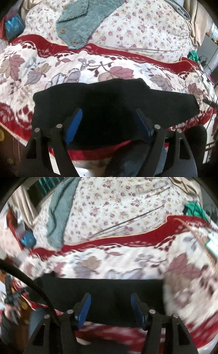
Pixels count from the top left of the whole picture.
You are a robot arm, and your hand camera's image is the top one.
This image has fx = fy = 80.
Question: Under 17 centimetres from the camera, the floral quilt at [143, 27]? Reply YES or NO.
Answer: NO

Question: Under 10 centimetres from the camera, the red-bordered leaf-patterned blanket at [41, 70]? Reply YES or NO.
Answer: NO

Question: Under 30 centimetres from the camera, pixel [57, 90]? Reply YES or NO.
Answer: YES

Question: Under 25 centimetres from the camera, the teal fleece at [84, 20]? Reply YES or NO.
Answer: NO

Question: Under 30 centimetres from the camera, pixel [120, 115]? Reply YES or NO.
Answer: YES

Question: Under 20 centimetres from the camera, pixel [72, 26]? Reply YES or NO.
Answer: NO

